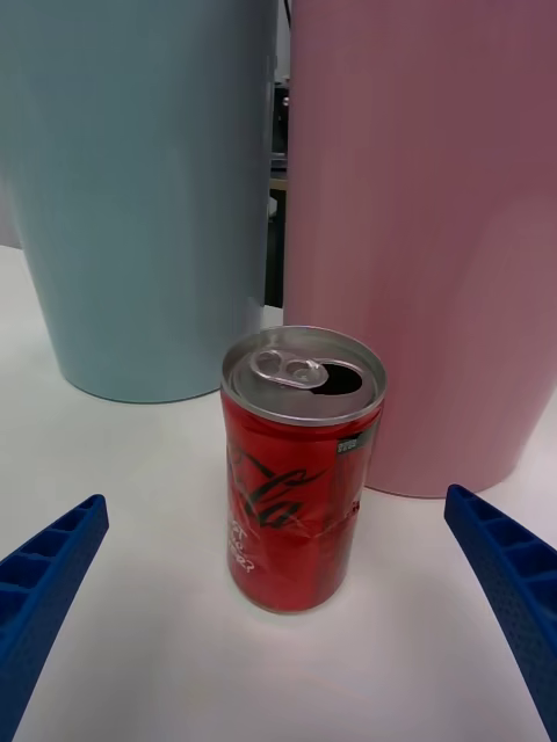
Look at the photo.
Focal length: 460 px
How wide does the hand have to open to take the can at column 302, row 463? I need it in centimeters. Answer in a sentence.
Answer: The can at column 302, row 463 has a width of 4.6 cm.
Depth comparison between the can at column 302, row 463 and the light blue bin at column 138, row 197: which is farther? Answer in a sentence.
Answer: Ranking the can at column 302, row 463 and the light blue bin at column 138, row 197 by depth, the farther comes out as the light blue bin.
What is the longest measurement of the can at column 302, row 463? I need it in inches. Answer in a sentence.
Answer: The longest visible dimension of the can at column 302, row 463 is 4.3 in.
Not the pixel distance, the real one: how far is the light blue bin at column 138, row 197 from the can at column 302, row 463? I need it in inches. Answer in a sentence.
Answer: The estimated distance from the can at column 302, row 463 to the light blue bin at column 138, row 197 is 6.1 in.
